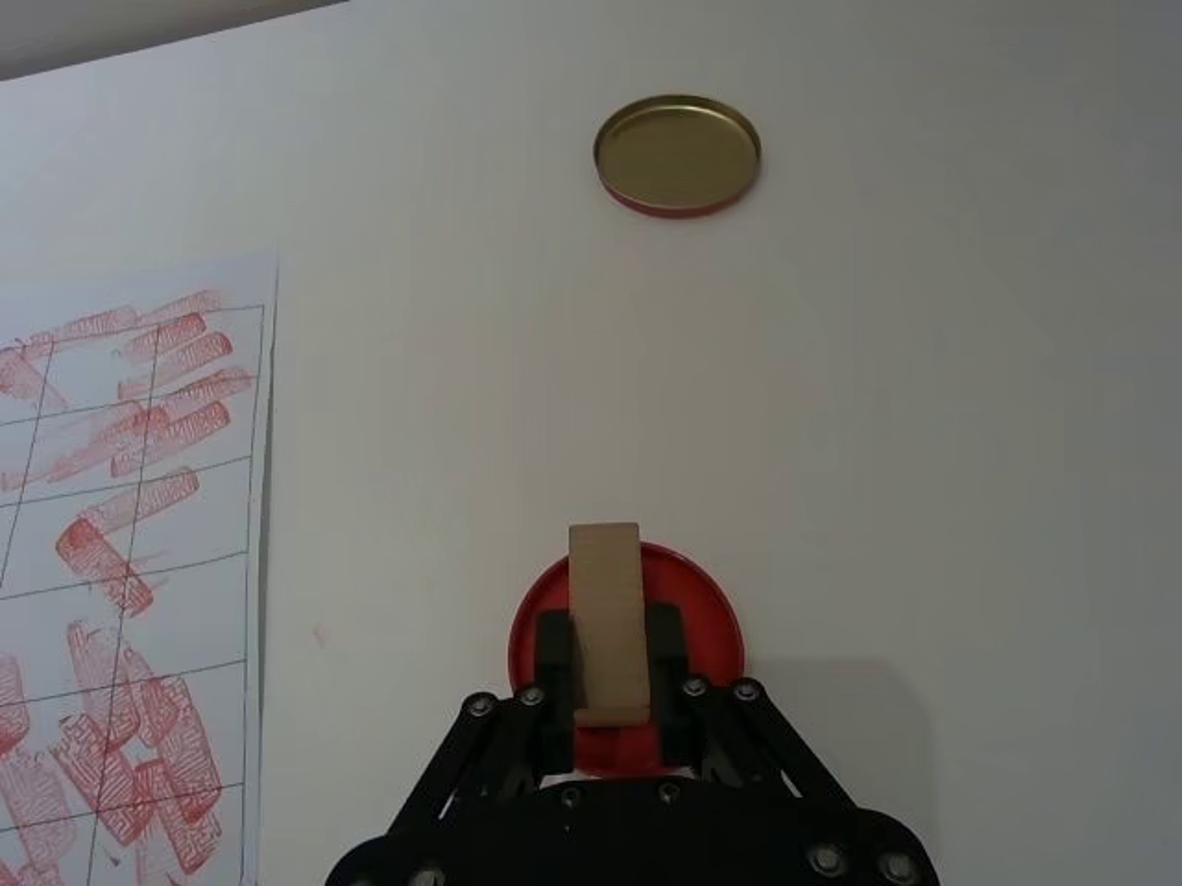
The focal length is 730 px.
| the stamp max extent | 46 mm |
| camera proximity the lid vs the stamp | the stamp |
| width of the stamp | 16 mm |
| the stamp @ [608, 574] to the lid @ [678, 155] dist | 194 mm |
